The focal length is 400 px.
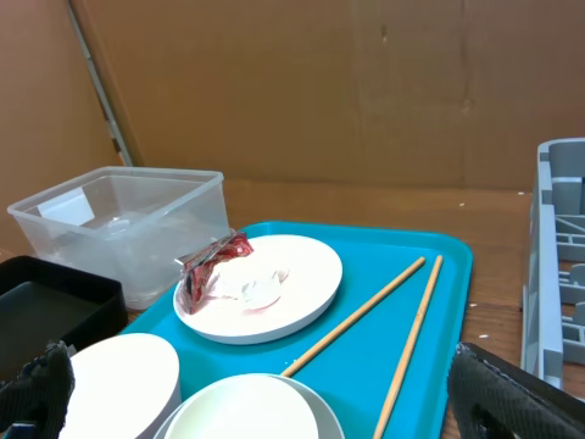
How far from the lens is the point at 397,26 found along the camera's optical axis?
54.2 cm

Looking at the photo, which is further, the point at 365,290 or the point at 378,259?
the point at 378,259

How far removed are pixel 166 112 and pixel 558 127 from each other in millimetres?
695

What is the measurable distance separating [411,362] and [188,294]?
0.230m

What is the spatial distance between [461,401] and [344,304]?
31.1 centimetres

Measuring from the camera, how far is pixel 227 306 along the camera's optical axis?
419mm

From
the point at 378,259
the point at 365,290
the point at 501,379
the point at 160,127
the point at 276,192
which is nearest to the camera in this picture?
the point at 501,379

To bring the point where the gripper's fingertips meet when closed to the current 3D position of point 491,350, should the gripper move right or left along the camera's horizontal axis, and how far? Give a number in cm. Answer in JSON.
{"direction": "right", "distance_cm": 16.4}

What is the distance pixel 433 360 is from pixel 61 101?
0.995 m

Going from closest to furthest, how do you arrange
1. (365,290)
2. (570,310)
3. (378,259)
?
(570,310)
(365,290)
(378,259)

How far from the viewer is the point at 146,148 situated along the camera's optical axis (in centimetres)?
92.8

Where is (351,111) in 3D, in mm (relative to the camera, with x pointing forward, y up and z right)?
(630, 169, 91)

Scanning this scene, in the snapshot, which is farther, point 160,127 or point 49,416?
point 160,127

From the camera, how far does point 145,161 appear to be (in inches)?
38.90

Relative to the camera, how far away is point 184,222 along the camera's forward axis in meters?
0.468

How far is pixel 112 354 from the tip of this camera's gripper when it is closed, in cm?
29.1

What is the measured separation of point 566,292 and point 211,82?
635 millimetres

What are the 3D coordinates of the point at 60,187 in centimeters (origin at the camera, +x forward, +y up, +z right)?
(62.4, 5.4, -38.6)

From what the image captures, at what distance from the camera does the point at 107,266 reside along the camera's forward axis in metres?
0.443

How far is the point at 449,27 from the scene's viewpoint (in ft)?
1.694

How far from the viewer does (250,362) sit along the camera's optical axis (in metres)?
0.347

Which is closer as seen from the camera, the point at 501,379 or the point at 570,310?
the point at 501,379

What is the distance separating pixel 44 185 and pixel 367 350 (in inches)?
35.46

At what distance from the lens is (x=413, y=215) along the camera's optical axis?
550mm

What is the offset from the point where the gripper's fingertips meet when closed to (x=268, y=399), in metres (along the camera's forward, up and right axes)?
(0.151, -0.077, -0.007)

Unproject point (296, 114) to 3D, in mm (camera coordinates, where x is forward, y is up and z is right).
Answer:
(681, 181, 6)

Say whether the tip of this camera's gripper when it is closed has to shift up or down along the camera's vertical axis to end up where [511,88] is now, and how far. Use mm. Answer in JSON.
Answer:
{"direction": "up", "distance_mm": 198}
